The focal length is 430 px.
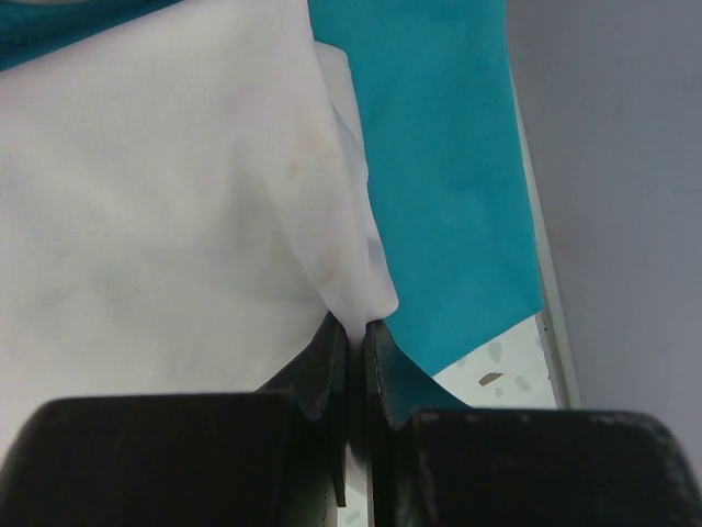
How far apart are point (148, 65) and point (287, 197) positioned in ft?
0.193

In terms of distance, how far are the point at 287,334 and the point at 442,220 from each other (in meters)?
0.093

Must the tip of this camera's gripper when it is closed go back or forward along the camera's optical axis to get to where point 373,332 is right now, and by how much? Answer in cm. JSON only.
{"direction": "back", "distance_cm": 2.9}

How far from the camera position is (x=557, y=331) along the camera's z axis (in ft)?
1.036

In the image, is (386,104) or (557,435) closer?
(557,435)

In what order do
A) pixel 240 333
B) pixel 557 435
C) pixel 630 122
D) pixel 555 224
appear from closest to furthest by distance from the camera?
pixel 557 435, pixel 240 333, pixel 630 122, pixel 555 224

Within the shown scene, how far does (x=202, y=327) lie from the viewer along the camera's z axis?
0.568 feet

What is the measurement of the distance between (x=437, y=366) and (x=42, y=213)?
0.186 metres

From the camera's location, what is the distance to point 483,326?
241mm

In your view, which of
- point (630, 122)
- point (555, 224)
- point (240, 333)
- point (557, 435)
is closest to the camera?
point (557, 435)

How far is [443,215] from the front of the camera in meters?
0.211

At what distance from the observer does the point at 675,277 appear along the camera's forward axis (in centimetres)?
23.1

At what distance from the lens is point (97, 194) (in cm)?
14.1

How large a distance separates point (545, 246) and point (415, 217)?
133 millimetres

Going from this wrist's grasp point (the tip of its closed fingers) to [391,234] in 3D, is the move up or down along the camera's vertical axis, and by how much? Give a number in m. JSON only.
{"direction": "up", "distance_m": 0.034}

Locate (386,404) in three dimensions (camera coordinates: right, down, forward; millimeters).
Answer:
(4, 23, 72)

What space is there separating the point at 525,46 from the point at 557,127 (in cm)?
4.8

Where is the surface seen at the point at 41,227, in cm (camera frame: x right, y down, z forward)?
(-10.4, -1.4, 13.9)

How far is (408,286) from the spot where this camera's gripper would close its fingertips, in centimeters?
6.8

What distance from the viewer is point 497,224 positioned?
227mm

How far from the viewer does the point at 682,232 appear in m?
0.215

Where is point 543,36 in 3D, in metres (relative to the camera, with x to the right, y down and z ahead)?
(0.097, -0.123, 0.224)

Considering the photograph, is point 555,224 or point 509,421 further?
point 555,224

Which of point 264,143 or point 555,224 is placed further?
point 555,224

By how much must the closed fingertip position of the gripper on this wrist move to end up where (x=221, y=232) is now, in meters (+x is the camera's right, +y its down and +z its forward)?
(-0.050, -0.032, 0.010)

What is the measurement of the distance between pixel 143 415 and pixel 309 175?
0.127 metres

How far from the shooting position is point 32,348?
0.152 metres
